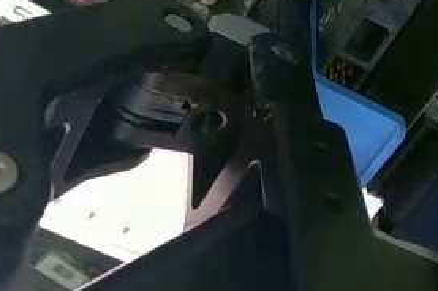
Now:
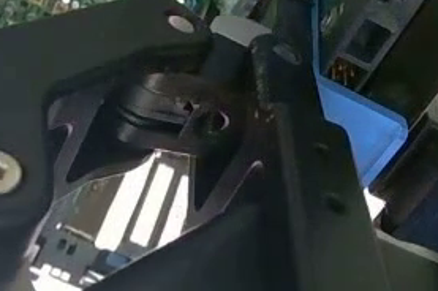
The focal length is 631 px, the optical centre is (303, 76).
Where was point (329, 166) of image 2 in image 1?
on the gripper
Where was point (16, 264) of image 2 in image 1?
on the gripper
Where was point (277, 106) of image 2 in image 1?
on the gripper
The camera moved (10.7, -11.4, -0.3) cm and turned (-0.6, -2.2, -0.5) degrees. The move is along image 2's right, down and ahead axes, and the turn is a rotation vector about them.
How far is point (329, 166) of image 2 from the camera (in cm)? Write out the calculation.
Same point in image 1: it moves with the camera, so can't triangulate
Estimated depth ≈ 8.7 cm
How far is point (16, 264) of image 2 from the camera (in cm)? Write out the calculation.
Same point in image 1: it moves with the camera, so can't triangulate
Estimated depth ≈ 6.7 cm
